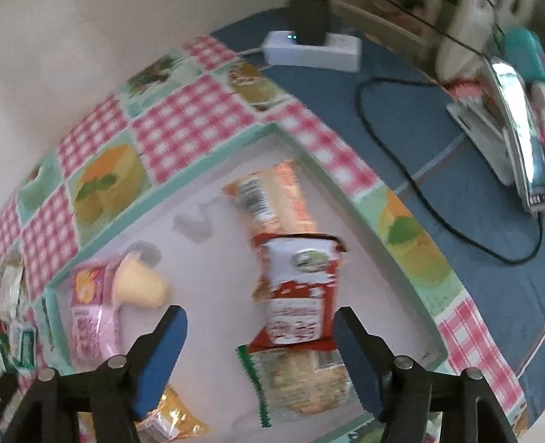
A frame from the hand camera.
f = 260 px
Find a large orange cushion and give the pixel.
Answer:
I don't see the large orange cushion anywhere in the frame.
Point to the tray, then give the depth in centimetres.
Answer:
(168, 191), 21.4 cm
